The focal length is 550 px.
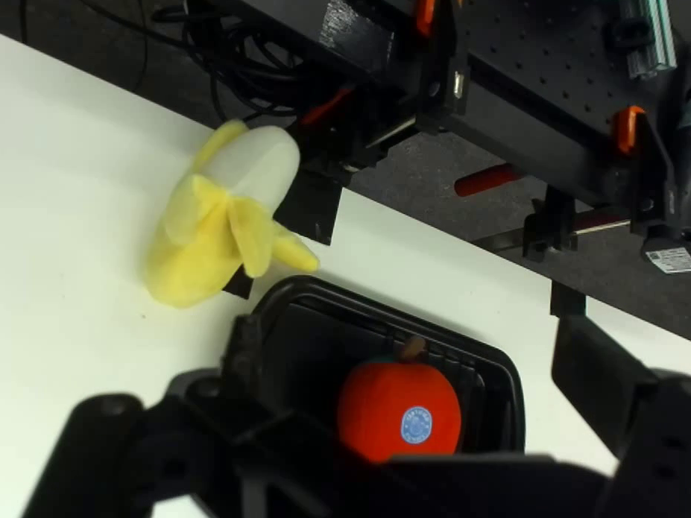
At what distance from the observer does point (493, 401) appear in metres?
0.45

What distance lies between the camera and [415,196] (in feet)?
5.02

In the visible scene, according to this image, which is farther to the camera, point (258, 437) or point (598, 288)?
point (598, 288)

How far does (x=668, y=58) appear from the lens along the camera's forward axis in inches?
18.29

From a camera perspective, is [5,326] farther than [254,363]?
Yes

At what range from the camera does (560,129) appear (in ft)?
1.42

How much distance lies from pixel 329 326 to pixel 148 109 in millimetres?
189

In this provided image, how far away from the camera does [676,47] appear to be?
21.01 inches

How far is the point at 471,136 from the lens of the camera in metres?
0.39

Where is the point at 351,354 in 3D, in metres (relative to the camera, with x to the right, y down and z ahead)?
(0.004, 0.068, 0.391)

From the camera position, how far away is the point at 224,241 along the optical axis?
0.905 ft

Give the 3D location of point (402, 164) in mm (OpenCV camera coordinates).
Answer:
(151, -256, 1500)

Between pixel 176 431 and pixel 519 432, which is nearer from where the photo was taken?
pixel 176 431

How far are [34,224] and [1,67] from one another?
9.2 cm

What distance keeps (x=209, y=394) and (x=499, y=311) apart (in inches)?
16.00

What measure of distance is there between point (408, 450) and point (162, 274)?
177mm

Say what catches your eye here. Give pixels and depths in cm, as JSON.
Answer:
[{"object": "table", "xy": [7, 180], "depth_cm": 29.3}, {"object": "red round toy", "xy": [405, 411], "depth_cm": 32.8}, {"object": "banana plush toy", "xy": [208, 235], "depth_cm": 27.0}, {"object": "black tray", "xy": [313, 332], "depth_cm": 37.7}]

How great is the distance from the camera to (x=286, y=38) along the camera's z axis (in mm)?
316
